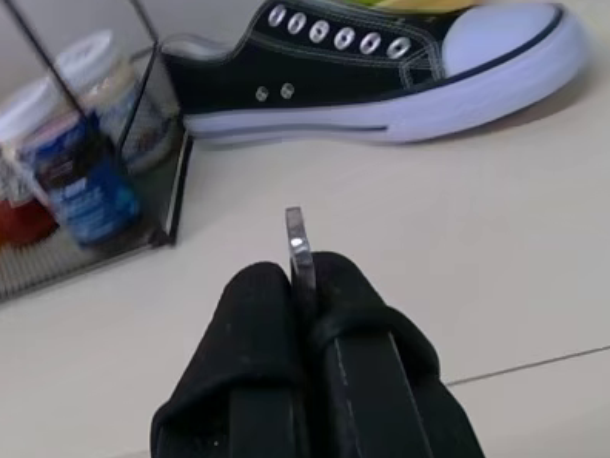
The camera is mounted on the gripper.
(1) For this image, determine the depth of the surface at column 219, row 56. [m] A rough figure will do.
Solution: Around 0.42 metres.
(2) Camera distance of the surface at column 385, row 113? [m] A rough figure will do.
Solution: 0.35 metres.
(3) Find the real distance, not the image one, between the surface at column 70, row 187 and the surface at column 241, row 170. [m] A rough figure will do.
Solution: About 0.12 metres, straight-line.
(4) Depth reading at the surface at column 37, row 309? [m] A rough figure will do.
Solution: The depth is 0.38 metres.
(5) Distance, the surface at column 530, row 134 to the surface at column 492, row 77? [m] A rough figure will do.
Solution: The distance is about 0.04 metres.
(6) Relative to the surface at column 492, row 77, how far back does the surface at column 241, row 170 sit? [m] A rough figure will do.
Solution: Approximately 0.10 metres.
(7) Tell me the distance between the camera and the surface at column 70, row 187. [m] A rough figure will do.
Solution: Estimated at 0.37 metres.
